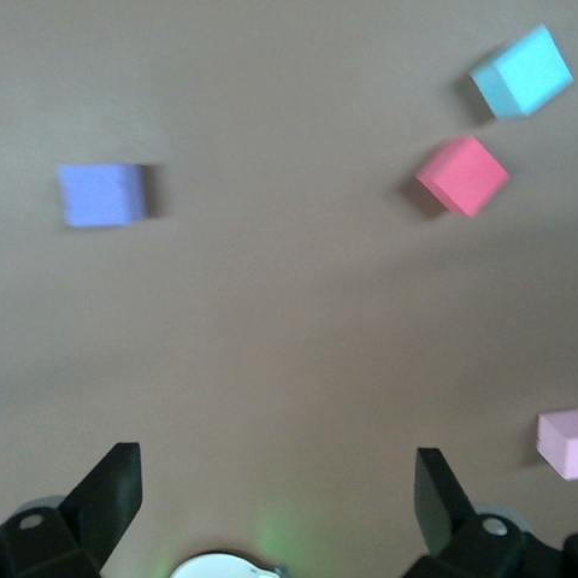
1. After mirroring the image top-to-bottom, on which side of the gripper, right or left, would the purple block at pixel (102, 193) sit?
left
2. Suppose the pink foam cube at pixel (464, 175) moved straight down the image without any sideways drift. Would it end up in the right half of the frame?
yes
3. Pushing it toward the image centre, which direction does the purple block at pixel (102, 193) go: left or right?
right
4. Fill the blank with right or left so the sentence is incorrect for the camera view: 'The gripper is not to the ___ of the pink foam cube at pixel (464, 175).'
left
